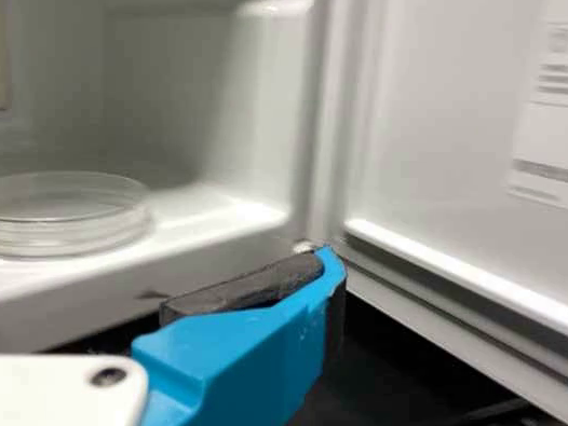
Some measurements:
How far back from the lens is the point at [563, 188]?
19.3 centimeters

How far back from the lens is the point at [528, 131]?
20.1 centimeters

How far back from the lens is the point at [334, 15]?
28.1 centimeters

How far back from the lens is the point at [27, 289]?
21.6 centimeters

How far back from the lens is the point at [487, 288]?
21.7 centimeters

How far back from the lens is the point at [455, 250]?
24.0 centimeters

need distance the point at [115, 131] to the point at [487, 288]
39.7 centimeters

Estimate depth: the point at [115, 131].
49.2 centimeters

